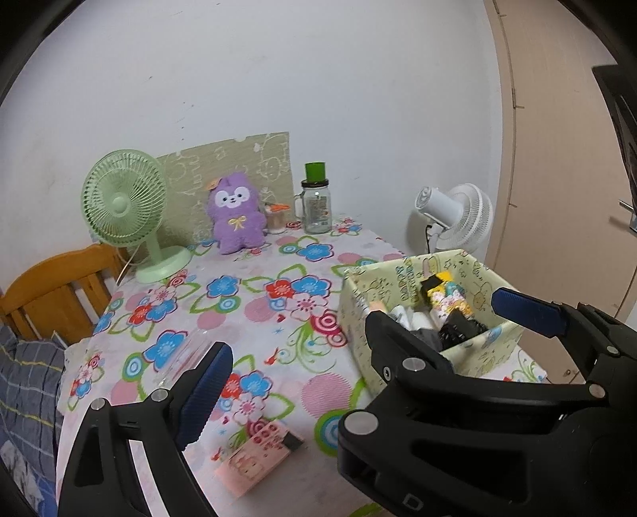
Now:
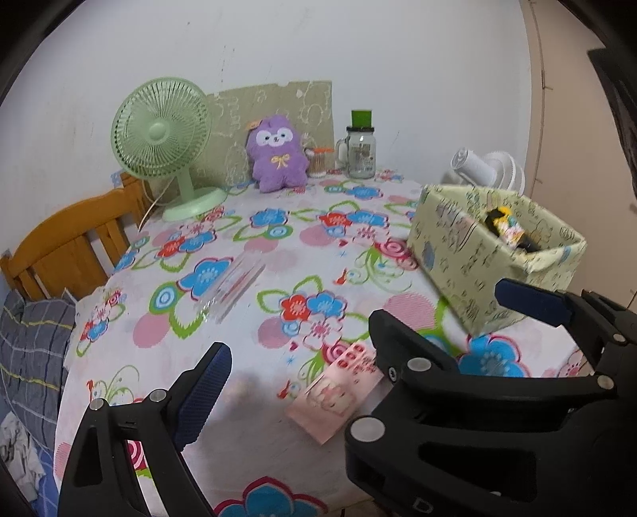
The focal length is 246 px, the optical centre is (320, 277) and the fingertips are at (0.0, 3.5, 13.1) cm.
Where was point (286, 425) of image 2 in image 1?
[216, 480]
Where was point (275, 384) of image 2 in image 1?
[210, 449]
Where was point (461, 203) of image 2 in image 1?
[390, 279]
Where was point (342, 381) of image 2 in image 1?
[255, 454]
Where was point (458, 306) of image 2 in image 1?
[374, 388]
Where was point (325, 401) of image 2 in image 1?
[241, 467]
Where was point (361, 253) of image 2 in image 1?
[295, 329]
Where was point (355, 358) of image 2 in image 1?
[268, 436]
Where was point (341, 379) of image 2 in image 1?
[255, 452]
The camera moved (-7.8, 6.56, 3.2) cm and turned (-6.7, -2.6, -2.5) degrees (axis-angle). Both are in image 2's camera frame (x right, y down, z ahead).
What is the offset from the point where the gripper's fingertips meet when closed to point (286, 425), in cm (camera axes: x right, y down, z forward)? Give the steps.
In image 1: (216, 480)
Lens distortion: too large to triangulate
Estimated depth ≈ 15.9 cm
Right of the camera ≈ -2.6 cm
Down from the camera ≈ 11.1 cm
Offset = (right, down, depth) - fingertips = (-2.6, 11.1, 15.9) - (0.0, 3.5, 13.1) = (-2.6, 7.6, 2.8) cm
Between the fingers? no
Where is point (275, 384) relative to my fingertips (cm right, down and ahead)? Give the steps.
In image 1: (210, 449)
Lens distortion: too large to triangulate
Estimated depth ≈ 18.6 cm
Right of the camera ≈ -3.8 cm
Down from the camera ≈ 8.8 cm
Offset = (right, down, depth) - fingertips = (-3.8, 8.8, 18.6) - (0.0, 3.5, 13.1) = (-3.8, 5.3, 5.5) cm
Between the fingers? no
